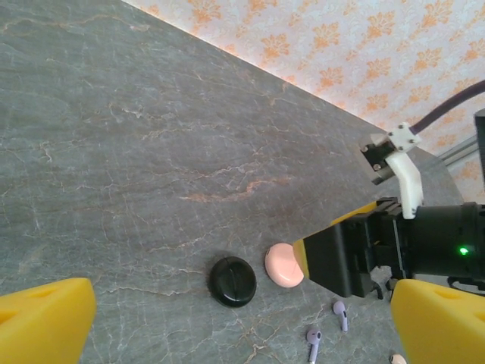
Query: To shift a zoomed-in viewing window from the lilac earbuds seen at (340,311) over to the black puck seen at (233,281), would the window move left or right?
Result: left
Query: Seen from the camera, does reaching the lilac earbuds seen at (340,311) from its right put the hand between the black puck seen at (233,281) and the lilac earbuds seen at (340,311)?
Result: no
